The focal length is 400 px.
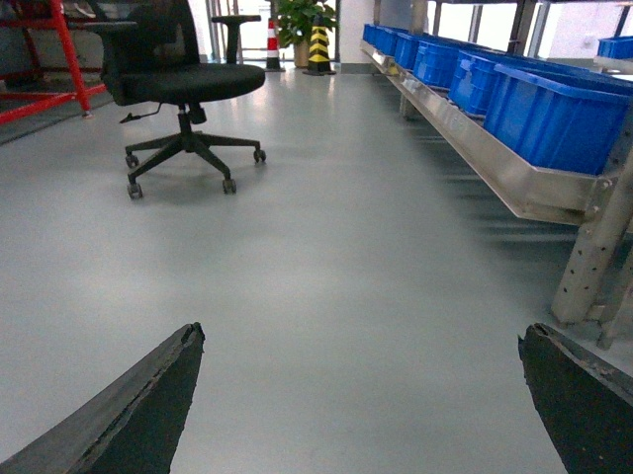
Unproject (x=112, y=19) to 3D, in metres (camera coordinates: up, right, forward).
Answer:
(0.831, -0.777, 1.428)

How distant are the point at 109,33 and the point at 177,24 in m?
0.456

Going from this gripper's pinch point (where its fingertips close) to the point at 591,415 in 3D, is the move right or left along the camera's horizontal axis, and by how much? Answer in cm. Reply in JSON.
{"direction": "right", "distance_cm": 4.3}

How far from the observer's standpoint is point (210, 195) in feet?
5.102

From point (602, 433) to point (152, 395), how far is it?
0.087m

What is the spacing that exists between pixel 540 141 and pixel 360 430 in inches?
26.70

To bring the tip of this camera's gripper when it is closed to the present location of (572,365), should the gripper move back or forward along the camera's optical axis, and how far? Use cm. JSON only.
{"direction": "back", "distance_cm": 2.1}

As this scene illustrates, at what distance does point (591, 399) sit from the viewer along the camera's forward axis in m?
0.075

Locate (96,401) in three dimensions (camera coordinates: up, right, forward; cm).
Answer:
(-2.9, -4.3, 7.4)

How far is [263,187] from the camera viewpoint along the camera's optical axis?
63.98 inches

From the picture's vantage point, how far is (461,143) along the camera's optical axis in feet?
3.765

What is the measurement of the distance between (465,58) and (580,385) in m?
1.414

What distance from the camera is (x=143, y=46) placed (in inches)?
61.27

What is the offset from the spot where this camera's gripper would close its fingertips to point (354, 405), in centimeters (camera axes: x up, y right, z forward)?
(-27.9, 4.7, 64.1)

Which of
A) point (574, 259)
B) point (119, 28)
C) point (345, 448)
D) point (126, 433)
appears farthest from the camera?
point (119, 28)

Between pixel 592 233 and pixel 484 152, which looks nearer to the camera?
pixel 592 233

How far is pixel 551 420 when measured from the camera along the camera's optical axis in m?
0.088

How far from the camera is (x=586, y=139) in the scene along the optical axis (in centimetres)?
78.3

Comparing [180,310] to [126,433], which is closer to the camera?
[126,433]

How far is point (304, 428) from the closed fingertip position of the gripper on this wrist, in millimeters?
674

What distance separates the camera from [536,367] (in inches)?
3.62

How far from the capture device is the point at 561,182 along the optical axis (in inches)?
30.79

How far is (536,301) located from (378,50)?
7.696 feet

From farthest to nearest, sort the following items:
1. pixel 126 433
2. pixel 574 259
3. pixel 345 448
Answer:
pixel 574 259, pixel 345 448, pixel 126 433

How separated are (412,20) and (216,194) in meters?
1.609

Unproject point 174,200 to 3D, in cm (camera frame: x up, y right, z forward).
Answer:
(17.2, -57.6, 150.8)

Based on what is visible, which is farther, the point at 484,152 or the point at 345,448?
the point at 484,152
